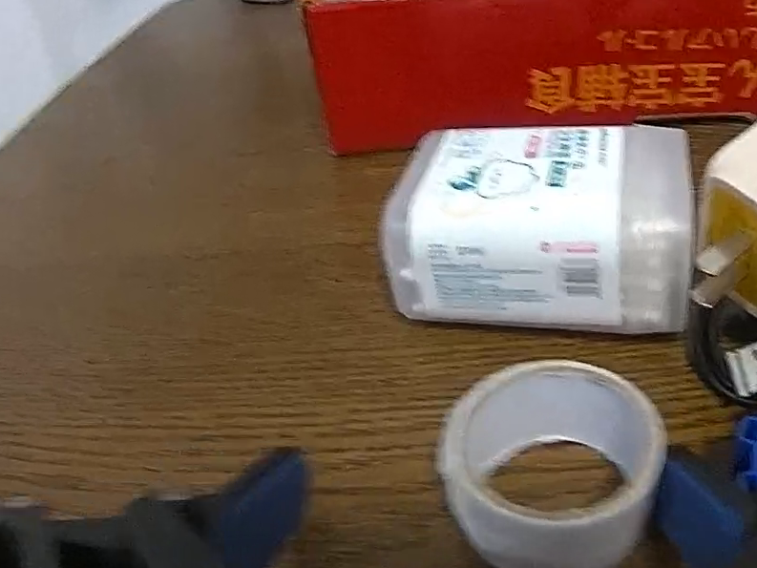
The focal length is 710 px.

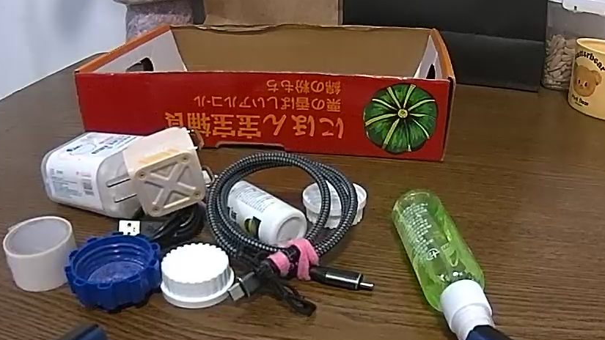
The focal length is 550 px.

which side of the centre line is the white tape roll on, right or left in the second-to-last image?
right

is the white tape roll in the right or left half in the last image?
left

